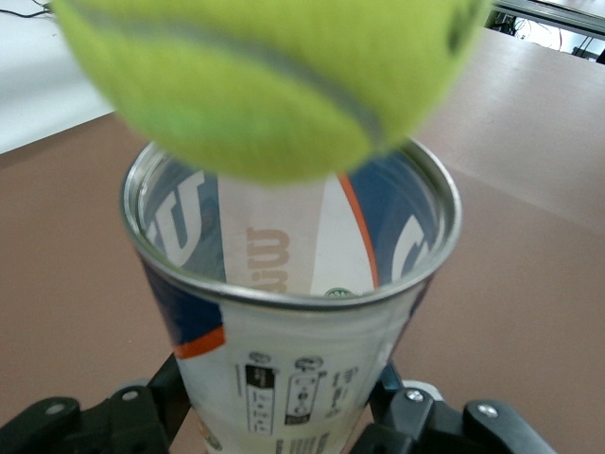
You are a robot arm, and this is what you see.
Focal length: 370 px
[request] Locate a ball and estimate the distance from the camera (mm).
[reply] x=275, y=85, 76 millimeters
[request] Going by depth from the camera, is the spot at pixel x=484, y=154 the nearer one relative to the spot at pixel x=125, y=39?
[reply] no
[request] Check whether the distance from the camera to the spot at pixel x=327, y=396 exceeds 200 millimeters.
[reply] no
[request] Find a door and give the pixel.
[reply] I don't see any door in this image.
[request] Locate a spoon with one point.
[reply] I don't see a spoon.
